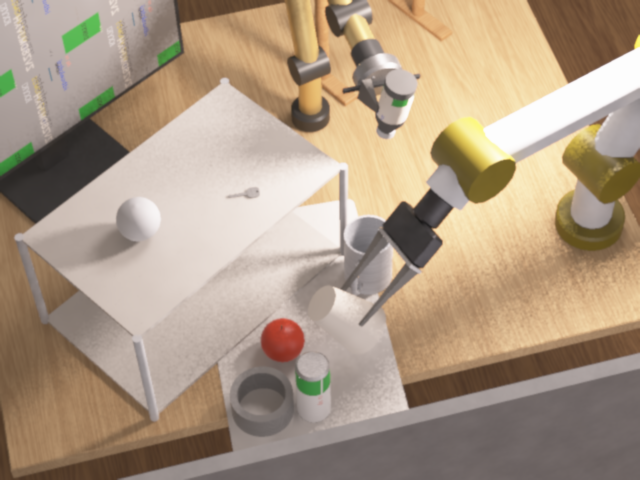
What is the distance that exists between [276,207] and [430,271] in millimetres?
345

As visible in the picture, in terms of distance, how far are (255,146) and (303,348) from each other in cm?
33.8

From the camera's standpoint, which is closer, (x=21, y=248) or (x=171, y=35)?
(x=21, y=248)

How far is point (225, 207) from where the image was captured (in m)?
2.21

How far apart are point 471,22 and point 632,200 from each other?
897 millimetres

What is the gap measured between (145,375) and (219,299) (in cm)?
27.7

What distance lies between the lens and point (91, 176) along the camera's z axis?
2540 millimetres

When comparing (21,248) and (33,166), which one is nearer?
(21,248)

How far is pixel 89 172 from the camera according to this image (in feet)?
8.35

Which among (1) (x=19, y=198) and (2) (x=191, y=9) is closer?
(1) (x=19, y=198)

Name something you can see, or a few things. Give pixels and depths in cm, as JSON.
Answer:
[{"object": "bottle", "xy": [395, 102], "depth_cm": 217.0}, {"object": "ball", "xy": [138, 219], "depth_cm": 212.4}]

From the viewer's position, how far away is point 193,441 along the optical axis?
3091mm

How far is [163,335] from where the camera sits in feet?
7.68

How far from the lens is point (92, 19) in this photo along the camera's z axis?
2.38 meters

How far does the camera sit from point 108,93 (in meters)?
2.53

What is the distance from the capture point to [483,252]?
8.003 feet

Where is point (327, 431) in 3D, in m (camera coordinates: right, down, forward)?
(0.009, 0.223, 1.668)

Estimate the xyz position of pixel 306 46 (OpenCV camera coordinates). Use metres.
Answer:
(-0.023, -0.333, 2.462)
